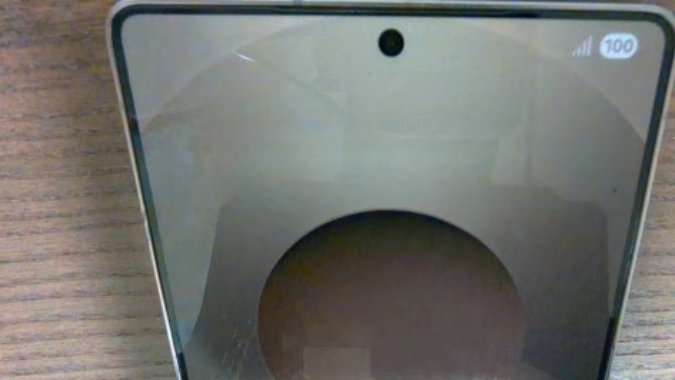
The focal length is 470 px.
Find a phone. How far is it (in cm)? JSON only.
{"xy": [395, 150], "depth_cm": 6.4}
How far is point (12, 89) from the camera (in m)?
0.072
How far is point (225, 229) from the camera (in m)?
0.069
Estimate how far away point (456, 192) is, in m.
0.067
